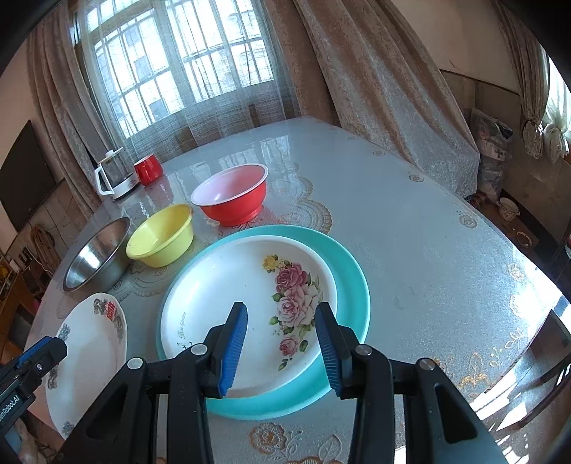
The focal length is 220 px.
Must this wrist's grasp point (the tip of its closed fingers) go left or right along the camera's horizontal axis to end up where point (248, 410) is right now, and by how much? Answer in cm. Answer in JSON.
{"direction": "left", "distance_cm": 2.3}

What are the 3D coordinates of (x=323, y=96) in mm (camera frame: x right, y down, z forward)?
(199, -713, 825)

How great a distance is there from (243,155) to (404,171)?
40.3cm

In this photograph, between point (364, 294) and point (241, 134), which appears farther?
point (241, 134)

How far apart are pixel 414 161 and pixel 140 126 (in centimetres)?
148.8

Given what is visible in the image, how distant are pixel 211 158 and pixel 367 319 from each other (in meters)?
0.631

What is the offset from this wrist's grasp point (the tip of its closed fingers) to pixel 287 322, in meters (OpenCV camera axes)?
(0.004, 0.023, 0.042)

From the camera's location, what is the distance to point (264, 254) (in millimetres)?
221

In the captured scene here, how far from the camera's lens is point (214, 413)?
0.394 ft

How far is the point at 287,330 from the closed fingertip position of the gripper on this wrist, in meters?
0.046

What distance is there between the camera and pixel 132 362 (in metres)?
0.062

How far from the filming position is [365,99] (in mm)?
707

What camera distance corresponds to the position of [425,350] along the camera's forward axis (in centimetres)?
12.8

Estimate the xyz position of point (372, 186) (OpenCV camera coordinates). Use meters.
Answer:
(0.137, -0.094, 0.301)

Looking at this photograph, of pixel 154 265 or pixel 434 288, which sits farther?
pixel 154 265

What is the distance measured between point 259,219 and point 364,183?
170 mm

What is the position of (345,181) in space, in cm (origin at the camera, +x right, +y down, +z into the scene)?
(10.3, -10.7, 32.7)

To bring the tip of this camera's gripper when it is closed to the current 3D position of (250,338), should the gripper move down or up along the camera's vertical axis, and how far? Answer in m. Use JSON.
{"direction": "down", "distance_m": 0.037}

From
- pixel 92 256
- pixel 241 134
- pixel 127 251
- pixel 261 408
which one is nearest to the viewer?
pixel 261 408

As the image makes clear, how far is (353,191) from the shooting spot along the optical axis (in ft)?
0.986

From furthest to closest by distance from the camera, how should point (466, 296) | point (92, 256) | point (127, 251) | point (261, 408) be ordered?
point (92, 256), point (127, 251), point (466, 296), point (261, 408)

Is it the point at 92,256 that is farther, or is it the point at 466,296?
the point at 92,256

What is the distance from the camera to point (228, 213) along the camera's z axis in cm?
27.1

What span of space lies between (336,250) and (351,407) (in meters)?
0.142

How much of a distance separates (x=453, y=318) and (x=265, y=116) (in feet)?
3.777

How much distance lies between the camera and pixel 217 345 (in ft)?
0.262

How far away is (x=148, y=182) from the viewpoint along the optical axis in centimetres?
60.6
